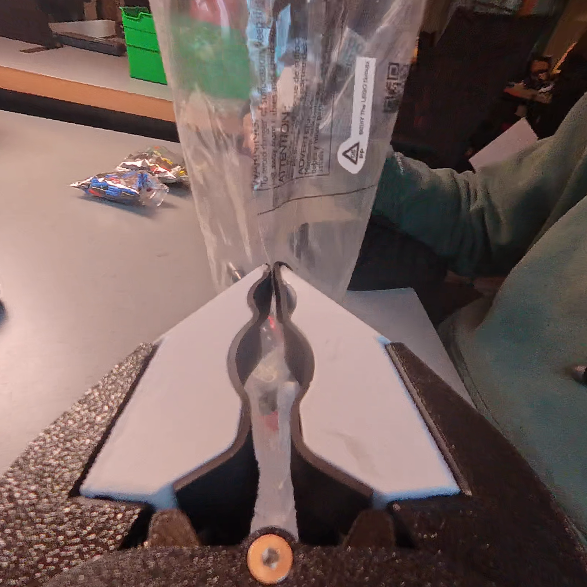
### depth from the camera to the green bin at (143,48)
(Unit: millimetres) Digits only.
700

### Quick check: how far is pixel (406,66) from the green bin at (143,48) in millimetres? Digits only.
723

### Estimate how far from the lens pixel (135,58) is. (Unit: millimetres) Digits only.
710

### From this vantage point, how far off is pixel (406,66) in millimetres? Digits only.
145

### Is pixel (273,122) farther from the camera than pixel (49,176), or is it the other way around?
pixel (49,176)

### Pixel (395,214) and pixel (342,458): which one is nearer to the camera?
pixel (342,458)

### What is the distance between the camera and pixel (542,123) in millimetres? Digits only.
2982

